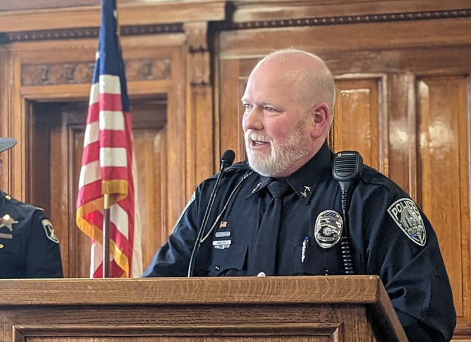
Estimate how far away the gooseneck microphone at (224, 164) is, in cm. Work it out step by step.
Edge pixels: (232, 150), (186, 276)
True size across the line of sight ~ 24.5 cm
Size in pixels = sqrt((232 - 186)**2 + (276 - 150)**2) = 134 px
Focal length ~ 1720 px
Distance = focal length * true size / size in pixels = 1720 * 24.5 / 134 = 314.5 cm
